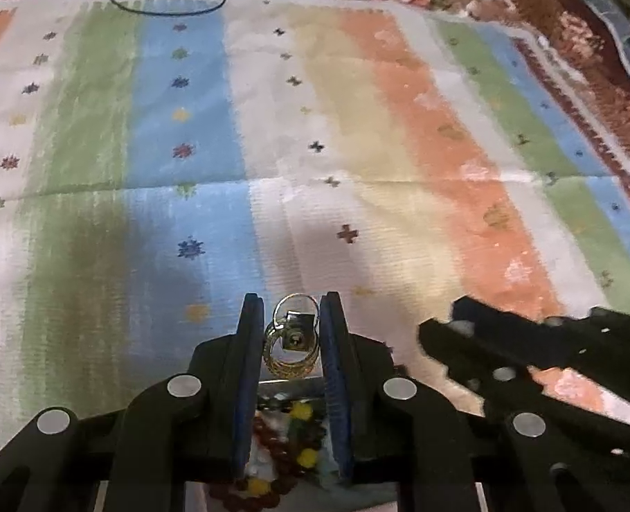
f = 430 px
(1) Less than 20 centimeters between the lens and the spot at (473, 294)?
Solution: No.
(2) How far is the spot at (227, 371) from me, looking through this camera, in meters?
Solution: That's 0.086 meters.
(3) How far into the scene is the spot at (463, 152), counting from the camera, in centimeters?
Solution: Estimated at 50.9 centimeters.
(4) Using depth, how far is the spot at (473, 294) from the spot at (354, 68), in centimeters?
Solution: Straight line: 35.0 centimeters.
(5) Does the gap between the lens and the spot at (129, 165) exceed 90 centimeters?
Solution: No.
